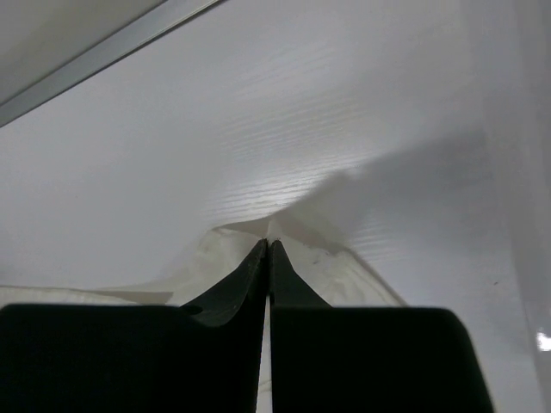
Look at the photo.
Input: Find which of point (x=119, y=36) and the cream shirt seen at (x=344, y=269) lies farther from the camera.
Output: Point (x=119, y=36).
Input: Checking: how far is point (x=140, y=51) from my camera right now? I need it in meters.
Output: 0.286m.
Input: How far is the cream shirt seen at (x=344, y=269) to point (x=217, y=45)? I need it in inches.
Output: 7.7in.
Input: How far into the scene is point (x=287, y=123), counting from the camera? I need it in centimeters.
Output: 24.7cm.
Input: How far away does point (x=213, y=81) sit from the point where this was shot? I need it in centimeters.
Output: 26.5cm.
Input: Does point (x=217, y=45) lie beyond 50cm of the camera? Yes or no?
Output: No.
